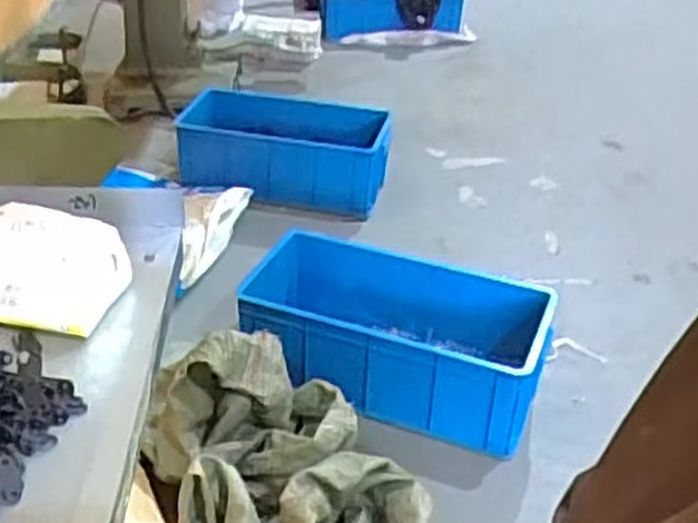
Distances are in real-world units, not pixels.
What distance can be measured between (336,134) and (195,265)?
61.8 cm

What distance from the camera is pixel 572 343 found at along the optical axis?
2114 mm

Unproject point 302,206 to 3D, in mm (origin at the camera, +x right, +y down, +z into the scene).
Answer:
(-131, -154, 2435)

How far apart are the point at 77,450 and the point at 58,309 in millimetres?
124

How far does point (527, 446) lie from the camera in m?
1.732

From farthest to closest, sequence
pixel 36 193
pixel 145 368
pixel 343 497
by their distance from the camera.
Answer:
pixel 343 497, pixel 36 193, pixel 145 368

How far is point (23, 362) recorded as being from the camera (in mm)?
594

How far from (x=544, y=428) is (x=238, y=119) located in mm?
1292

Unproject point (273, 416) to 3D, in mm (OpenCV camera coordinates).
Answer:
(-138, 282, 1591)

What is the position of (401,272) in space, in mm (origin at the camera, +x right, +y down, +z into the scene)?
(111, 23, 1946)

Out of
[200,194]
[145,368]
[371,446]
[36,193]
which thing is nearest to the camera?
[145,368]

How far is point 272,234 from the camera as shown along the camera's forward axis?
237.4 centimetres

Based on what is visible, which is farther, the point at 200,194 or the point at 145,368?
the point at 200,194

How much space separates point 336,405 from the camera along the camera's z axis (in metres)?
1.534

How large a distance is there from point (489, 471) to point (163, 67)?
177.3 cm

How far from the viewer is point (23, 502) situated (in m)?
0.489

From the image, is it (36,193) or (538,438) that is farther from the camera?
(538,438)

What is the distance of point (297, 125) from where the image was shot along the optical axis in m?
2.549

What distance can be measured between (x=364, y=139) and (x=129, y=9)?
796 millimetres

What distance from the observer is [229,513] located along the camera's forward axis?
1.337 m

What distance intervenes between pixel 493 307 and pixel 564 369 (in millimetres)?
206

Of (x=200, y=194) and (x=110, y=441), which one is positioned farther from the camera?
(x=200, y=194)

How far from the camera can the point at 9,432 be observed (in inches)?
20.74
